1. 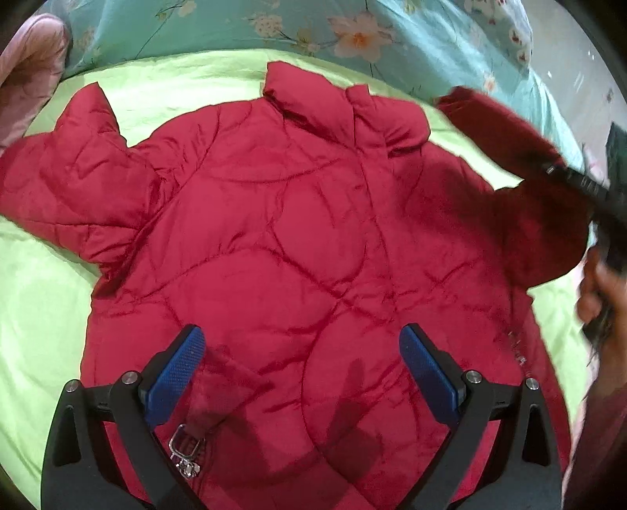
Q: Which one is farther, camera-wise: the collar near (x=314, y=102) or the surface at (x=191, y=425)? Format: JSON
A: {"value": "collar near (x=314, y=102)"}
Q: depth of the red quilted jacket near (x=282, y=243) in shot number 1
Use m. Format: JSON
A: {"value_m": 0.187}
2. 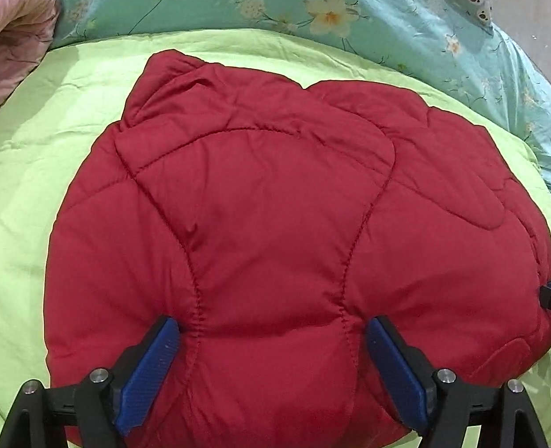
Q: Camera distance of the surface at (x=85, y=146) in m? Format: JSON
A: {"value_m": 0.237}
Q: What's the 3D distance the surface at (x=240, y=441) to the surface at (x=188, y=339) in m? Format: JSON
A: {"value_m": 0.047}
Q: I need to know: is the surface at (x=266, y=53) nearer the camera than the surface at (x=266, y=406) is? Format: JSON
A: {"value": false}
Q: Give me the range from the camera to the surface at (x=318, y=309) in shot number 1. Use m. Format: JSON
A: {"value_m": 0.170}
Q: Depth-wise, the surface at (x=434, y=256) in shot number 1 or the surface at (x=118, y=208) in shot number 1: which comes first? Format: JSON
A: {"value": "surface at (x=118, y=208) in shot number 1"}
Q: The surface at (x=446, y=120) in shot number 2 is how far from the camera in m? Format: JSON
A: {"value_m": 0.233}
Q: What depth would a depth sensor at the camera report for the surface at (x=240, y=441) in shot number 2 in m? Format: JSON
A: {"value_m": 0.079}
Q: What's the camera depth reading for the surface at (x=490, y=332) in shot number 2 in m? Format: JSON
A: {"value_m": 0.098}
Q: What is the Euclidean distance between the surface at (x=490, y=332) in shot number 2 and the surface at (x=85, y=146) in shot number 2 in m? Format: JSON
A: {"value_m": 0.371}
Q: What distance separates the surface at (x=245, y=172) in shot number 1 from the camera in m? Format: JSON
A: {"value_m": 0.212}
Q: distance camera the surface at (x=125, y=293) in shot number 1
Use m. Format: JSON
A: {"value_m": 0.148}
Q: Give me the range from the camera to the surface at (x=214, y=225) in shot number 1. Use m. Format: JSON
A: {"value_m": 0.179}
